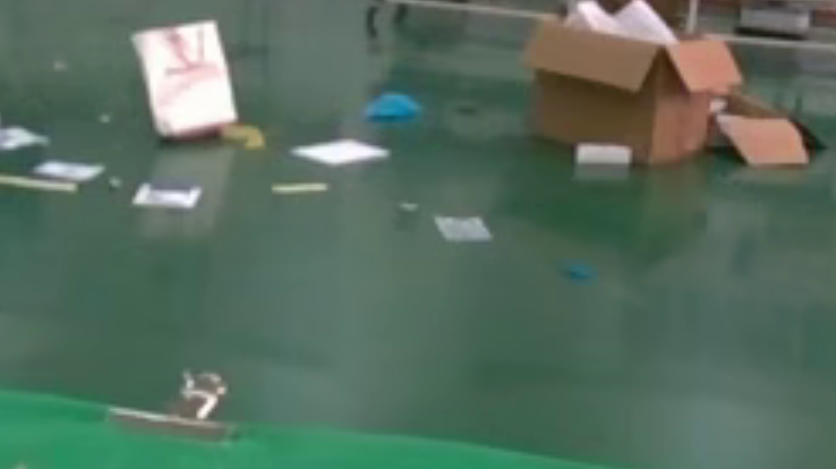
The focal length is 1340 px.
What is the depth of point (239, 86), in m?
4.833
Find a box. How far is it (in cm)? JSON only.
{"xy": [603, 90], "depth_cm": 437.4}
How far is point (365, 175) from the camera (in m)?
4.087
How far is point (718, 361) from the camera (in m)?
2.972
